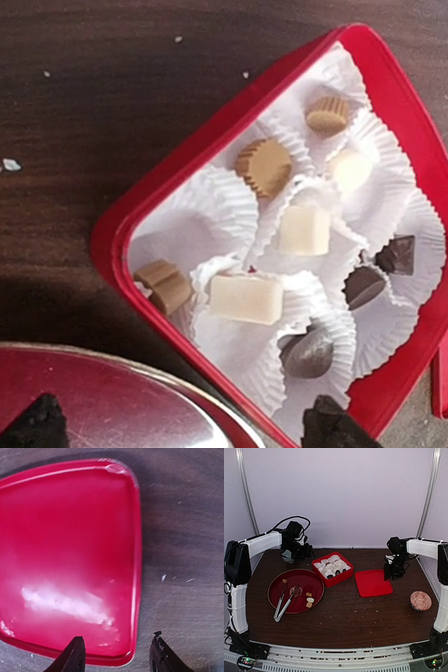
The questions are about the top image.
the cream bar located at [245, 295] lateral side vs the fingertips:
right
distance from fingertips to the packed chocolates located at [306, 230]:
5.5 inches
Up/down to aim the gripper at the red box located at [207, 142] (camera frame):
up
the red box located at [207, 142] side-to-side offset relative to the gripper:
0.3 inches to the right
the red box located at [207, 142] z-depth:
6.5 inches
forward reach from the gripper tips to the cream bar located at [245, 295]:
3.8 inches
